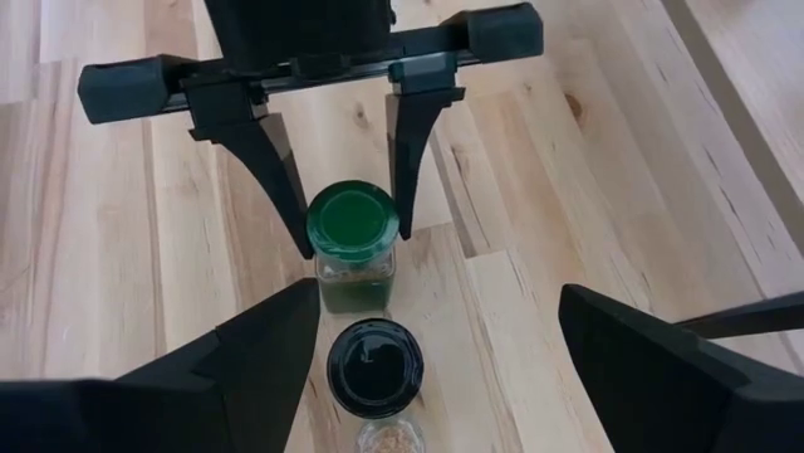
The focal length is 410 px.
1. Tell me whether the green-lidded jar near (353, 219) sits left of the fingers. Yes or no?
yes
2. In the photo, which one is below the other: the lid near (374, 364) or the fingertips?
The lid near (374, 364).
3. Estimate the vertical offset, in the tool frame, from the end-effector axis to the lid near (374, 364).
Down 0.067 meters.
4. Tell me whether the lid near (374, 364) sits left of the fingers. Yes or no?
yes
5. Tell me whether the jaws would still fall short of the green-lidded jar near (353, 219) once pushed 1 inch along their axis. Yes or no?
yes
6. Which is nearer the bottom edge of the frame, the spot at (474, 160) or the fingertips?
The fingertips.
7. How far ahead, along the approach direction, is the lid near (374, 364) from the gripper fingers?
Approx. 0.056 meters.
